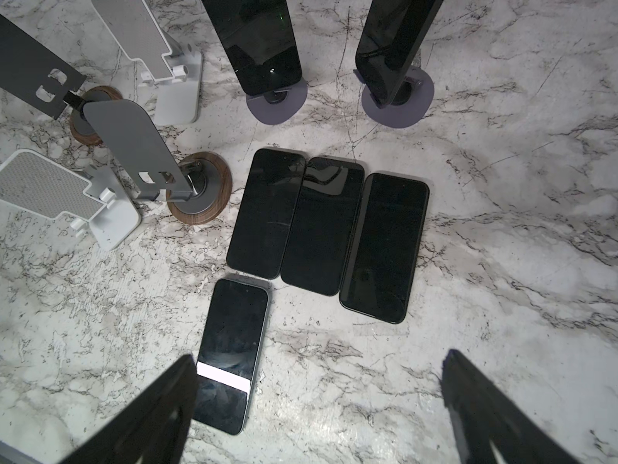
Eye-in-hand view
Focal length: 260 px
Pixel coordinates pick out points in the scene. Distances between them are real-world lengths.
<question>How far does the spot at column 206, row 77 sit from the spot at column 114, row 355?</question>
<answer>37.3 cm</answer>
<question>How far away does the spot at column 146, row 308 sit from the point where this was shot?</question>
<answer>33.5 cm</answer>
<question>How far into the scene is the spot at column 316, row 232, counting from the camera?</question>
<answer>30.0 cm</answer>
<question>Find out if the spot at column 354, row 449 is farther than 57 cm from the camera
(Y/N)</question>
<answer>N</answer>
